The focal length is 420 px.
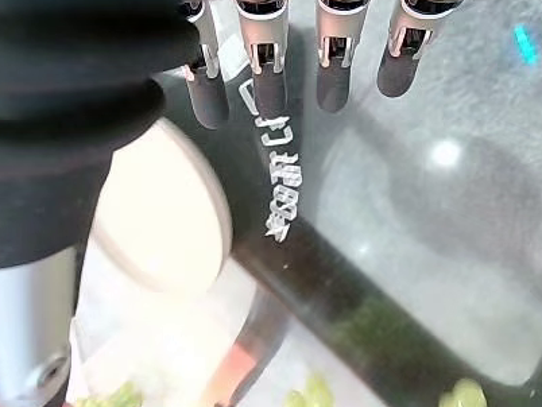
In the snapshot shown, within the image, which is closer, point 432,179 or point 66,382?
point 66,382

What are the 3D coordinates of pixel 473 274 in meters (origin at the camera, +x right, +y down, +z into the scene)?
(0.137, 0.048, 0.281)

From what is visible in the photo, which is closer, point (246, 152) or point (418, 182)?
point (418, 182)

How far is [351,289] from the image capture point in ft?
1.131

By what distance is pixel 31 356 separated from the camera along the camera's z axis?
0.069 metres

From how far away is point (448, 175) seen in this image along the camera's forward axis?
0.859 feet

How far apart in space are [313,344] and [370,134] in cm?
21.8

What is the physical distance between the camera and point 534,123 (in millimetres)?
224

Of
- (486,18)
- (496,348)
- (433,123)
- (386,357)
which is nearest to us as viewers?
(486,18)

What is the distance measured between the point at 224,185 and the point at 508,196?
0.697 ft

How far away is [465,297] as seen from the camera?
292 millimetres

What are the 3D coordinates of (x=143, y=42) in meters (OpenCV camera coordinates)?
(-0.016, -0.021, 0.056)

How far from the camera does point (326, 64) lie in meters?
0.142

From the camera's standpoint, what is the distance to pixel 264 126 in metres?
0.313

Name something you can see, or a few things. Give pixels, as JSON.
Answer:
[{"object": "plate", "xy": [161, 206]}]

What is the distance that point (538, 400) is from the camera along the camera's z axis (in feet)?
0.968

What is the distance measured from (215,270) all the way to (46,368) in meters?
0.296

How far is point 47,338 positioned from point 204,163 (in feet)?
0.852
